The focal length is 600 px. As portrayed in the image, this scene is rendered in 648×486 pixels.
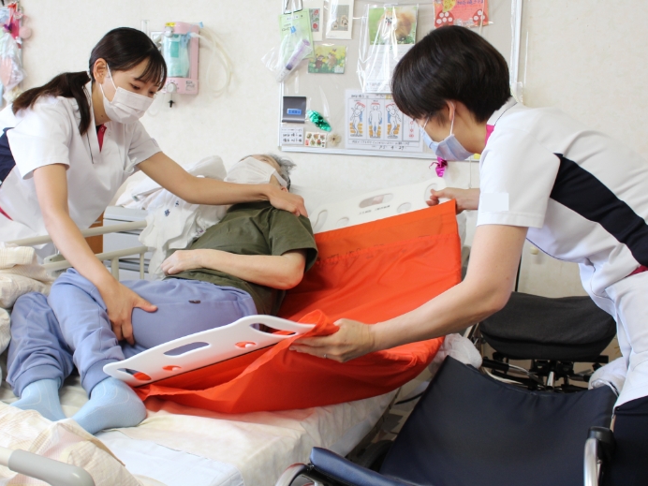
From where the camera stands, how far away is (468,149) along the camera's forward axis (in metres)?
1.24

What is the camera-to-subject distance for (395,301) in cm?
187

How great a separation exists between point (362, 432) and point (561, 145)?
0.84 m

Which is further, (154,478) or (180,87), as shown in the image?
(180,87)

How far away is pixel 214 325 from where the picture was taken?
4.98 ft

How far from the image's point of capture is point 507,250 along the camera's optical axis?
1031 millimetres

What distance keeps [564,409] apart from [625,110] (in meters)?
1.43

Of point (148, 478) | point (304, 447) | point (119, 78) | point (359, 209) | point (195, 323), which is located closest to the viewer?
point (148, 478)

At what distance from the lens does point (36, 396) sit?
1186mm

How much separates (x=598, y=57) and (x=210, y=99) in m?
1.75

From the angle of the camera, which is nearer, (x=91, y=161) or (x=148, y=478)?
(x=148, y=478)

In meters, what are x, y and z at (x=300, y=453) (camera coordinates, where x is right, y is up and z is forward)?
(-0.05, -0.43, 1.23)

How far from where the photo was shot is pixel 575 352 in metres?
1.95

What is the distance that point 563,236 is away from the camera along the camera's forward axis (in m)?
1.09

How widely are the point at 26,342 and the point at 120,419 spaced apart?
0.32 metres

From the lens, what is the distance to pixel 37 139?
1601 mm

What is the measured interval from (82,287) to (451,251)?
3.69ft

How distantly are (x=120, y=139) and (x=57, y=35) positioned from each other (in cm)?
172

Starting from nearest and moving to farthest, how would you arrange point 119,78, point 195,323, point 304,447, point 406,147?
point 304,447 < point 195,323 < point 119,78 < point 406,147

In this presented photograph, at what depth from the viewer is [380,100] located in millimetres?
2673

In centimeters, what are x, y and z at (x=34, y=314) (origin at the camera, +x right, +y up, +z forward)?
(-69, -17, 141)

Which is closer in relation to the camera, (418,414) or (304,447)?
(304,447)

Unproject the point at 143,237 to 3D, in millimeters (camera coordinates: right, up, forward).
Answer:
(-661, 21, 2185)
